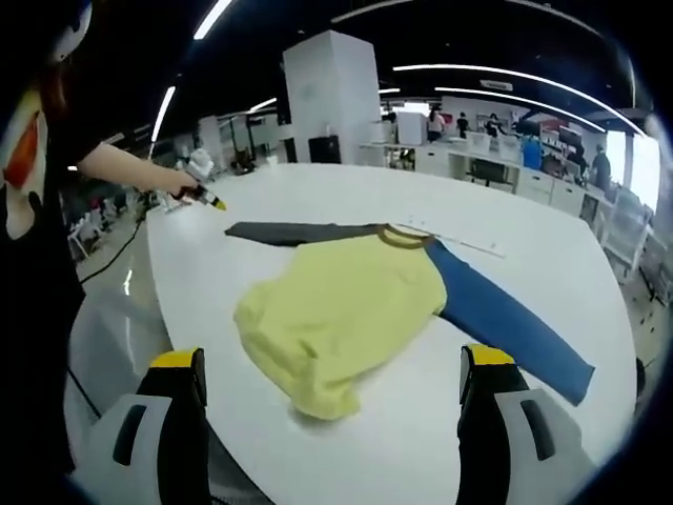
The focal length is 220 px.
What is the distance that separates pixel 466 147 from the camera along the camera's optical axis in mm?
2051

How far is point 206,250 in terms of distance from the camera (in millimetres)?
561

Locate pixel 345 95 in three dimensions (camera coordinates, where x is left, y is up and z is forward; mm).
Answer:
(-180, 2138, 2470)

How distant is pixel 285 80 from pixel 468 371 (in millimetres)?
4050

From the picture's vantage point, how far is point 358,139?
2.872 metres

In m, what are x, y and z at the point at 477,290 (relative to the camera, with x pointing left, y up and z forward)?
(-0.250, -0.065, 0.319)

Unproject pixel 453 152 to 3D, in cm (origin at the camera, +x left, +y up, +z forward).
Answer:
(-127.3, 105.7, 191.0)

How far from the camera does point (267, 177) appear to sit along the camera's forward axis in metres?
1.314

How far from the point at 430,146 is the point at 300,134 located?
2040 millimetres

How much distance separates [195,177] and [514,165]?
245.1 centimetres

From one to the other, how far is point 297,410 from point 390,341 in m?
0.143

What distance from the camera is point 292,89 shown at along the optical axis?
2.782 m

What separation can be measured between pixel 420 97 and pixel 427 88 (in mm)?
401

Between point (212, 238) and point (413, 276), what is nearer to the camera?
point (413, 276)

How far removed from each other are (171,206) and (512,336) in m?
1.574

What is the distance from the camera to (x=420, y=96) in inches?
207.59

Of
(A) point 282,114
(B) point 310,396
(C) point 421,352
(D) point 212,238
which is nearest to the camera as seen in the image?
(B) point 310,396

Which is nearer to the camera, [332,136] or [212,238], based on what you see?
[212,238]

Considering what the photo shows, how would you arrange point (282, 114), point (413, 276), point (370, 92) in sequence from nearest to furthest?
point (413, 276) < point (370, 92) < point (282, 114)

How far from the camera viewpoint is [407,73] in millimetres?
4488

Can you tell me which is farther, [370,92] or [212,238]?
[370,92]

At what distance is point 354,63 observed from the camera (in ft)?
7.731

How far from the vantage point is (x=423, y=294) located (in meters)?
0.332
